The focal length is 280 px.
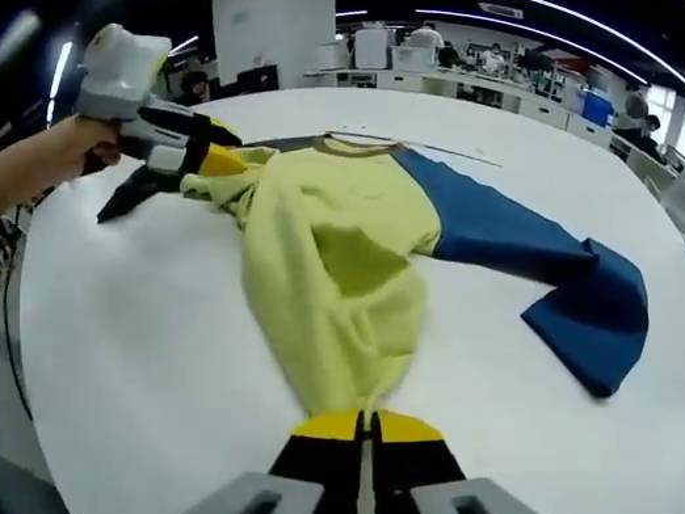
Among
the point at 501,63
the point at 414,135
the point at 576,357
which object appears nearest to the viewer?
the point at 576,357

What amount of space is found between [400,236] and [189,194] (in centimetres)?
27.5

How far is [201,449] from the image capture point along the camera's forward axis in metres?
0.101

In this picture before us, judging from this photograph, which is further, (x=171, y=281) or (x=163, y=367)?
(x=171, y=281)

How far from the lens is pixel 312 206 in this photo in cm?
24.1

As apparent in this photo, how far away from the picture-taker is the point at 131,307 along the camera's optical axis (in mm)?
175

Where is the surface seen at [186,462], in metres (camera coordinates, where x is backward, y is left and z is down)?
(-0.094, 0.082, 0.100)

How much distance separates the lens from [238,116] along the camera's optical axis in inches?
27.40

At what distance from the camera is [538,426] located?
0.095 meters

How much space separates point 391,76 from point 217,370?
2.354 meters

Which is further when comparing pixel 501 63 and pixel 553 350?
pixel 501 63

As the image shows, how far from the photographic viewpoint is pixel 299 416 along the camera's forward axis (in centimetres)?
11.5

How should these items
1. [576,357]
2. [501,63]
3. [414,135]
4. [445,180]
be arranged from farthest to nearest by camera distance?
1. [501,63]
2. [414,135]
3. [445,180]
4. [576,357]

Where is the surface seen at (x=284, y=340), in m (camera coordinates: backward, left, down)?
(-0.139, 0.031, 0.044)

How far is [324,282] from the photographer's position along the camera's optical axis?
14.6cm

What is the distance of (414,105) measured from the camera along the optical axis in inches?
25.05

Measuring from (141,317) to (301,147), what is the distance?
1.008 ft

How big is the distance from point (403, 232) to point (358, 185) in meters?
0.094

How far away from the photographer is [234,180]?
26.3 cm

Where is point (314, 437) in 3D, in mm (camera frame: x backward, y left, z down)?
(-79, 11, 60)

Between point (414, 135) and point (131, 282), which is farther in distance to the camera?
point (414, 135)

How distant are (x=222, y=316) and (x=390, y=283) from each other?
107 millimetres

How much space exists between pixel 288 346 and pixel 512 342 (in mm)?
129
